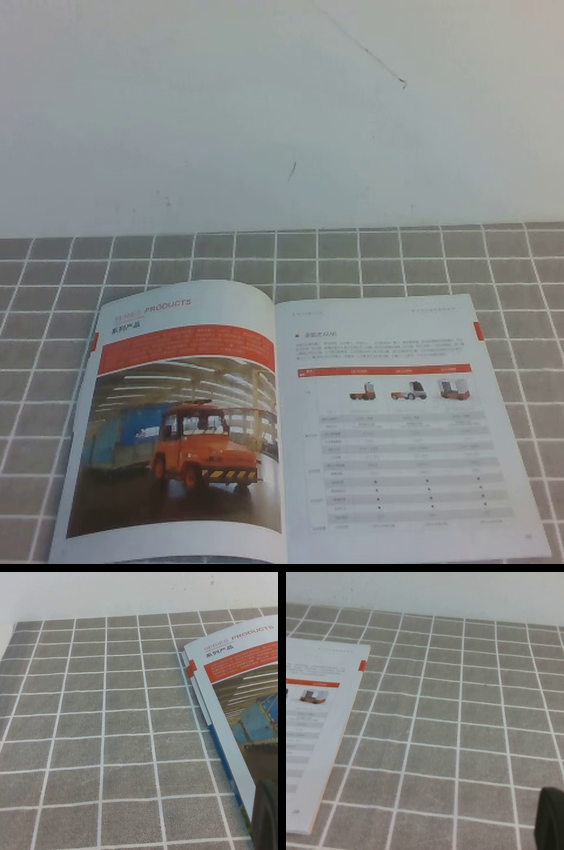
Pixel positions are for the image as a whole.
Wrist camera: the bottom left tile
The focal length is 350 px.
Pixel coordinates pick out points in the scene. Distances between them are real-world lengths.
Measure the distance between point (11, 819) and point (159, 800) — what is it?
0.403 ft

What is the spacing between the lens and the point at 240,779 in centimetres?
30.4

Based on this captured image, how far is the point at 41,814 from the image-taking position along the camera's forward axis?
29.0cm

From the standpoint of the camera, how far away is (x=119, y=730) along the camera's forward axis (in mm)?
368

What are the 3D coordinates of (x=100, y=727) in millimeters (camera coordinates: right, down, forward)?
(-41, 17, 373)

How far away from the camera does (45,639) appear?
1.752 ft

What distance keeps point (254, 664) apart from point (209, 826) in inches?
7.95

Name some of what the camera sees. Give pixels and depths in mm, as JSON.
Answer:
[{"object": "worktop", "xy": [78, 746], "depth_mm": 351}]

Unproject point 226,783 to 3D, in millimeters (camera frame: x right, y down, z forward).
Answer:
(78, 64, 310)

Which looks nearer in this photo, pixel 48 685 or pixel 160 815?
pixel 160 815

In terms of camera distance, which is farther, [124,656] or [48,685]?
[124,656]

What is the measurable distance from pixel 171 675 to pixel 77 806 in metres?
0.221

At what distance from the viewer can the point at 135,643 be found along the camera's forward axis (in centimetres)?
52.0

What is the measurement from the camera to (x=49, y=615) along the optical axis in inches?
22.95

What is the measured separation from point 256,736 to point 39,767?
20.5 cm

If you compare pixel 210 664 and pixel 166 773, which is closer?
pixel 166 773

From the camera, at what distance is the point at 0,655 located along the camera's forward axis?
0.499 metres

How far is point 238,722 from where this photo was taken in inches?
13.62
